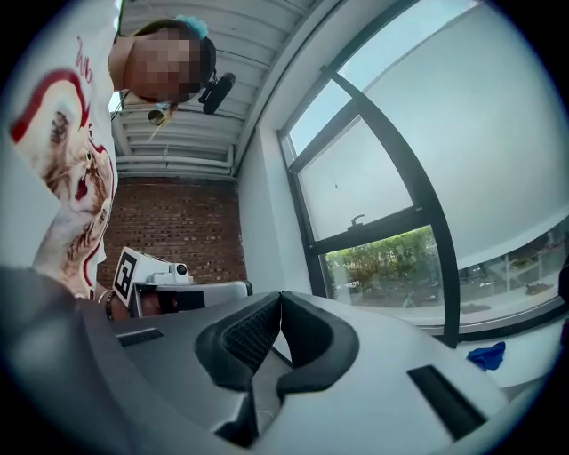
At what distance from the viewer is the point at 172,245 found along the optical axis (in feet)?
4.970

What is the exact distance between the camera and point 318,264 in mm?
1152

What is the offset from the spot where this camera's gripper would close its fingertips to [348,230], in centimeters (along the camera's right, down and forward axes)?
(44.6, -1.6, 74.5)

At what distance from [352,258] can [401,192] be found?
55.2cm

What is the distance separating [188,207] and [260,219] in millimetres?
1288

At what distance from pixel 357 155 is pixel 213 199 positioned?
2069 millimetres

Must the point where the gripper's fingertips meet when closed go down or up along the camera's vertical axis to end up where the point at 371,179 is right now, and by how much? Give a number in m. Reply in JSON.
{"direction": "up", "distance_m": 0.339}

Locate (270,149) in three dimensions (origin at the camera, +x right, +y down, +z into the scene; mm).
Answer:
(-149, -846, 1380)

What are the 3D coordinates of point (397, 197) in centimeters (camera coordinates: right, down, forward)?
(62.1, -15.0, 59.4)

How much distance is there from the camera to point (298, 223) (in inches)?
48.42

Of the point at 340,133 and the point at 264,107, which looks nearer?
the point at 340,133

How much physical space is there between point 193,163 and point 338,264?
2.292 metres

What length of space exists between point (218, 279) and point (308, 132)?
2151mm

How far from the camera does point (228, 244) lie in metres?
1.948

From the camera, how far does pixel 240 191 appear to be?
2.128 m

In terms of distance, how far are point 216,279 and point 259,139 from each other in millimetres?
1927

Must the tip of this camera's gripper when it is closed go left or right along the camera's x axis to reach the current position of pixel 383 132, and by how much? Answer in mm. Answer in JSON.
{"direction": "right", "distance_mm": 582}

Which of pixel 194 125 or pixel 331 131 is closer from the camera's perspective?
pixel 331 131

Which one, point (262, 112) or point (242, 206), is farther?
point (242, 206)

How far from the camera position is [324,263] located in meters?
1.144

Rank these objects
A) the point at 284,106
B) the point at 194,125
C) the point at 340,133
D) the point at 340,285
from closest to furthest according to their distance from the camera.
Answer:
the point at 340,133 → the point at 340,285 → the point at 284,106 → the point at 194,125

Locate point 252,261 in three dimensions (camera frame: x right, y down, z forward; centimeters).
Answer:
(-39.4, 46.5, 163.9)

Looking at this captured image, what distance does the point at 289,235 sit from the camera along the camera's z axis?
3.732 feet

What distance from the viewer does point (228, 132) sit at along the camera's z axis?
5.694ft

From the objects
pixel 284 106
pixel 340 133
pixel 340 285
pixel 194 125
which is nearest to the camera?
pixel 340 133

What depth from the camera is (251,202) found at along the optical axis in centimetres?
164.3

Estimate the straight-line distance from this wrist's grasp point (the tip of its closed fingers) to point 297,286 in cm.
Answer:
101.6
